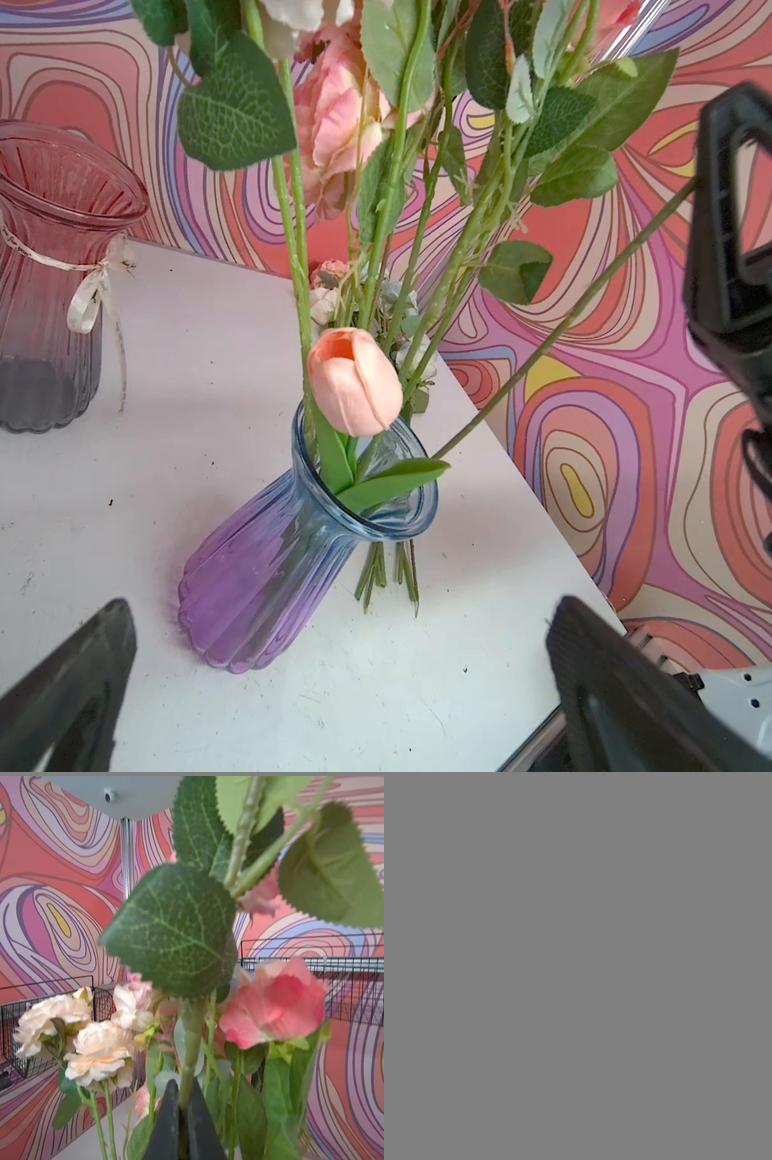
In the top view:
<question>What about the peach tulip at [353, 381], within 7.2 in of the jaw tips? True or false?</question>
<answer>true</answer>
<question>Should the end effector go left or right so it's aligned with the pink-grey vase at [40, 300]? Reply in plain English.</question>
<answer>The pink-grey vase at [40, 300] lies to the gripper's left.</answer>
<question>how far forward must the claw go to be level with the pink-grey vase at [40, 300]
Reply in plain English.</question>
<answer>Projected onto the approach axis, the distance from the fingertips to the pink-grey vase at [40, 300] comes to 23.9 cm.</answer>
